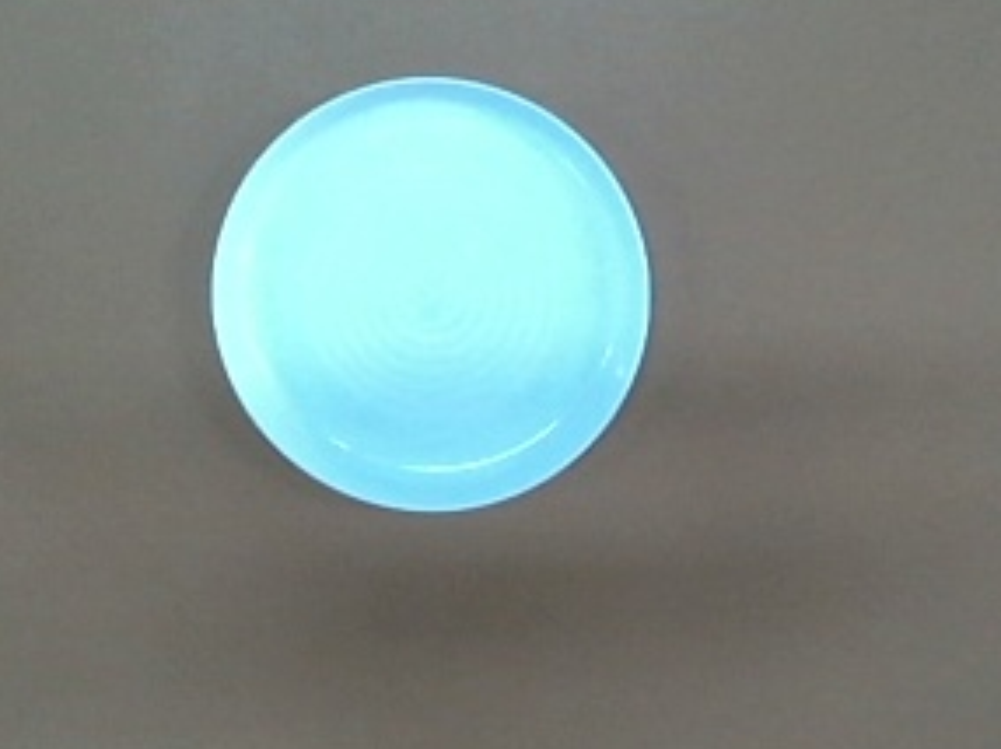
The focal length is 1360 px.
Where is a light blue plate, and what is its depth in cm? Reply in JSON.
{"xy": [428, 257], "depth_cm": 58.2}
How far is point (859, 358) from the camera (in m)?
0.597
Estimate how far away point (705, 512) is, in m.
0.612
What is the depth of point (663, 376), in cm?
59.8
